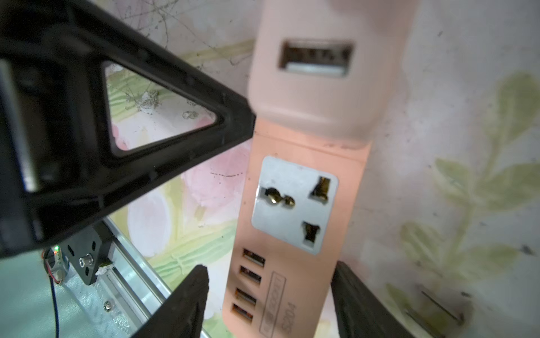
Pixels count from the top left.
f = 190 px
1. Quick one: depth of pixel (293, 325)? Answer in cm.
8.9 cm from the camera.
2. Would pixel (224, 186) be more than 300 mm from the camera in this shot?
no
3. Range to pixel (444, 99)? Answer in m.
0.084 m or so.
